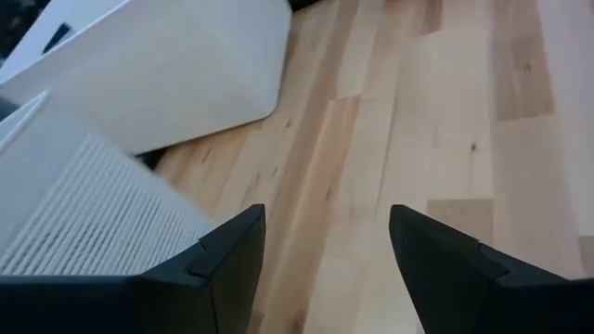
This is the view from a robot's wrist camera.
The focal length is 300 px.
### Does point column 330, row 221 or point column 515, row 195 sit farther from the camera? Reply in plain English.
Point column 330, row 221.

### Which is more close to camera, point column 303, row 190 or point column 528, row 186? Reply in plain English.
Point column 528, row 186 sits closer.

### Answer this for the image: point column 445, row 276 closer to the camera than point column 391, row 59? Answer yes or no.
Yes

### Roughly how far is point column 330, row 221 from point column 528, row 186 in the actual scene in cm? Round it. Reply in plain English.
Approximately 16 cm.

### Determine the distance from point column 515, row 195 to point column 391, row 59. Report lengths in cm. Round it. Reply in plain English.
Somewhere around 23 cm.

